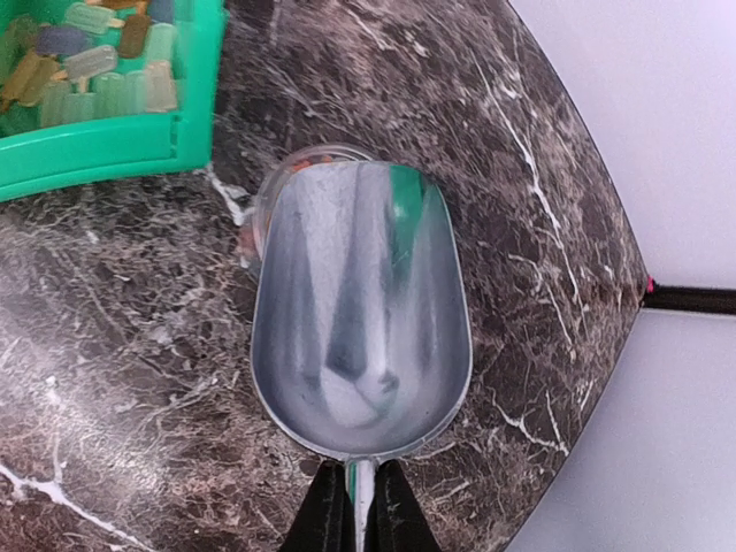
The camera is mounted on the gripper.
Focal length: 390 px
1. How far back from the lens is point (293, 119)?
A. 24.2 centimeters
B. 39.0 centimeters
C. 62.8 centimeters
A.
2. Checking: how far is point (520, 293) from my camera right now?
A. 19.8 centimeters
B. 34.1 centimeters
B.
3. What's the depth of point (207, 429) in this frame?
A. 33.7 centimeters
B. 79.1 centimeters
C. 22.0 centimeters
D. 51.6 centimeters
C.
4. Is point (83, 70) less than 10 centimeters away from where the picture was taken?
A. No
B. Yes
A.
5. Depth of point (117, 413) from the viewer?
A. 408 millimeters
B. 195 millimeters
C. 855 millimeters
B.
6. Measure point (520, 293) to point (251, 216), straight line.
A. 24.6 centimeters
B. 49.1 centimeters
A.
